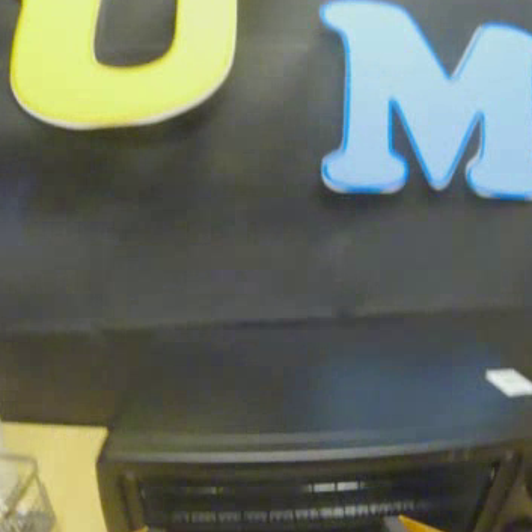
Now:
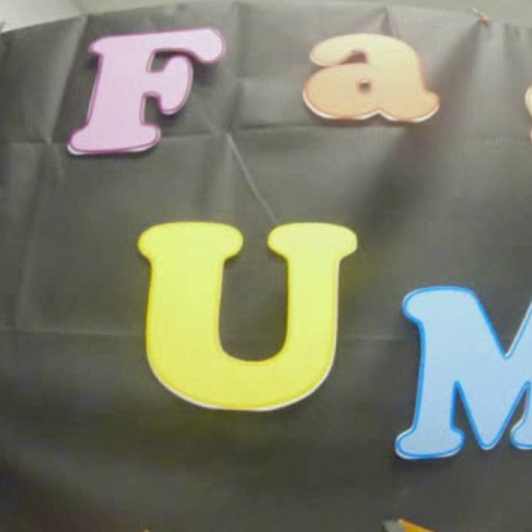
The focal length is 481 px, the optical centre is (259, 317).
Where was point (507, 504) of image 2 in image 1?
[467, 269]
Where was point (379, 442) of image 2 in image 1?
[301, 173]
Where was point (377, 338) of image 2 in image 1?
[290, 48]
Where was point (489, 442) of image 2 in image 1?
[439, 179]
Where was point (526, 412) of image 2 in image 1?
[482, 148]
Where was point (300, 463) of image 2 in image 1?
[197, 202]
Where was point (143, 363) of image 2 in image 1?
[7, 94]
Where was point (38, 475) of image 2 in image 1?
out of view
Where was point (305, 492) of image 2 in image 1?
[206, 241]
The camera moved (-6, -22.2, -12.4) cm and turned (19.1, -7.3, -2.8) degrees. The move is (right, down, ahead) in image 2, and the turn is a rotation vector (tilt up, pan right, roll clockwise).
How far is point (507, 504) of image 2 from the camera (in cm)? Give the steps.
In image 1: (467, 269)
Lens distortion: too large to triangulate
Depth by eye ≈ 68.7 cm
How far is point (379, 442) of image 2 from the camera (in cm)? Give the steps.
In image 1: (301, 173)
Lens distortion: too large to triangulate
Depth by eye ≈ 70.9 cm
